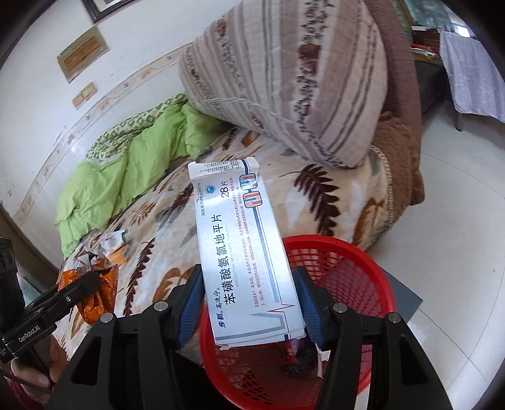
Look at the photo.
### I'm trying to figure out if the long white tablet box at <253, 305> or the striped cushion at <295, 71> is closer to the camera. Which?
The long white tablet box.

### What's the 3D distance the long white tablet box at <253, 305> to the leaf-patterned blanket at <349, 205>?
About 24.9 cm.

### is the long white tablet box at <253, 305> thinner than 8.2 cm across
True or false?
True.

